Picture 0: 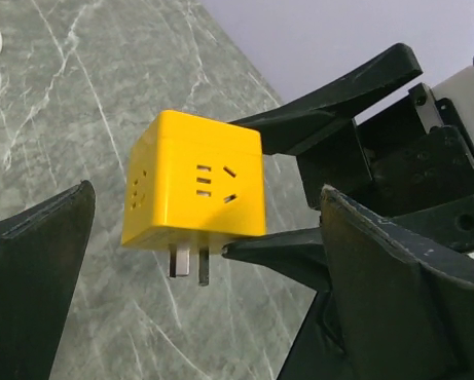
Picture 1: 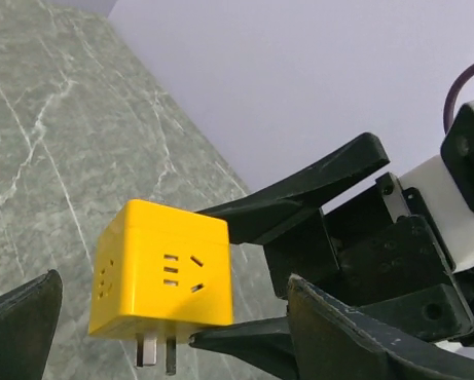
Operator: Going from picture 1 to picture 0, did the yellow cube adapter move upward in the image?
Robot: yes
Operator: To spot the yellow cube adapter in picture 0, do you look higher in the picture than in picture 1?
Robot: yes
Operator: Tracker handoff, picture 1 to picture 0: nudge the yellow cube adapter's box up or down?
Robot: up
